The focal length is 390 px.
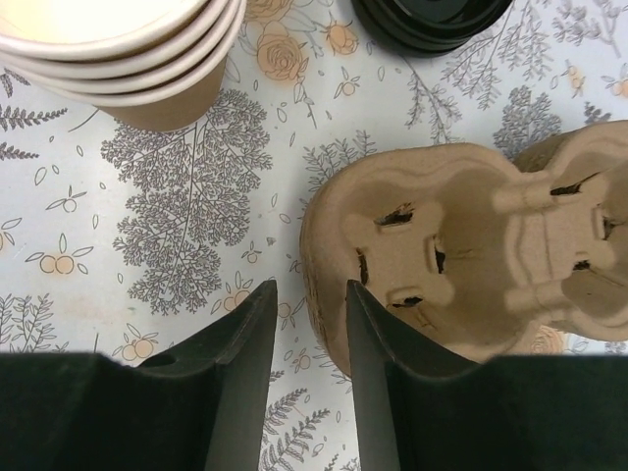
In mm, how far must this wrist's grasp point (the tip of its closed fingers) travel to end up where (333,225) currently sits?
27

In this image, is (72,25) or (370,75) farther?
(370,75)

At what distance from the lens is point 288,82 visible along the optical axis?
224mm

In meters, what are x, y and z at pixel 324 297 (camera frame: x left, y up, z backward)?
(-0.004, -0.024, -0.160)

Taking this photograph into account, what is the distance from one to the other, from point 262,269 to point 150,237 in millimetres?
64

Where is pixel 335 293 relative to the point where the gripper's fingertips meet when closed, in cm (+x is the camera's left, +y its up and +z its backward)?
(-1.0, -0.3, -1.0)

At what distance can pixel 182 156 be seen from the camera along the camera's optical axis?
0.699ft

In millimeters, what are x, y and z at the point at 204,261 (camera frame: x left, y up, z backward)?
(62, -12, -217)

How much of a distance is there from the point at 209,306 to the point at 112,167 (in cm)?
9.2

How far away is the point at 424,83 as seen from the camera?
240 mm

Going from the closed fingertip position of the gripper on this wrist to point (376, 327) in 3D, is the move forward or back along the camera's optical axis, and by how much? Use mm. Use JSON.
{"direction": "back", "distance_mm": 54}

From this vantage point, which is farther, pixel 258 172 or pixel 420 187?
pixel 258 172

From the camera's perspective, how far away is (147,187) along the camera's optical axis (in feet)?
0.690

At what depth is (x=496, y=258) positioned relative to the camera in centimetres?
17.8

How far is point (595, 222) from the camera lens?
0.224 meters

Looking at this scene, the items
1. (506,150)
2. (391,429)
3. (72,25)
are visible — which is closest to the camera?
(391,429)

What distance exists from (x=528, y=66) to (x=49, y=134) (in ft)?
0.961

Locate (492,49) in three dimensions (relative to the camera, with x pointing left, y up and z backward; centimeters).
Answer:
(-11.6, 12.4, -24.8)

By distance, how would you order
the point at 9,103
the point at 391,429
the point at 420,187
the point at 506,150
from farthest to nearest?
1. the point at 506,150
2. the point at 9,103
3. the point at 420,187
4. the point at 391,429

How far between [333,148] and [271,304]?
0.127m

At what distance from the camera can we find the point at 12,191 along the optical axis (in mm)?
198

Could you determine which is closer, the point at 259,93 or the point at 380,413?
the point at 380,413

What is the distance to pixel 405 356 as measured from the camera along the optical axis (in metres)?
0.076

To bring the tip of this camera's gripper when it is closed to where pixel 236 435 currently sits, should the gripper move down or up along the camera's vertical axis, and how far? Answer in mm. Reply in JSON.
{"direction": "down", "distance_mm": 20}

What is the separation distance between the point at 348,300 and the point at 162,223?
0.127 metres

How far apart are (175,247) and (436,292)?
5.70 inches

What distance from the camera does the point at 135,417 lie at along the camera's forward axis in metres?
0.041
